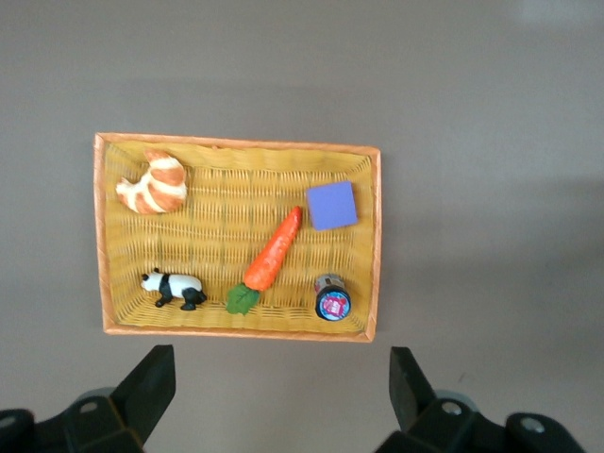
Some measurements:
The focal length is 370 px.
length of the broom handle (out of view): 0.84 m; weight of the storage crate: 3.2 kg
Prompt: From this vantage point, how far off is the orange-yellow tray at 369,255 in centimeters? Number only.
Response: 53.1

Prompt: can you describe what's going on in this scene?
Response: a yellow woven basket with a light brown rim sits on a plain grey surface, holding a handful of small items like a toy animal, some pretend food and a blue-purple block. two black gripper fingers reach in from the bottom of the picture.

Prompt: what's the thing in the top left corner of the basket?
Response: a toy croissant

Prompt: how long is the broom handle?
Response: the broom handle is 0.84 m long.

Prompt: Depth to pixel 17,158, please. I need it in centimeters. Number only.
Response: 55.0

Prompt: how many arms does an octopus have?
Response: eight

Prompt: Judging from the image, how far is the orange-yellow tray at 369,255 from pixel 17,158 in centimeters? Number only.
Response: 55.0

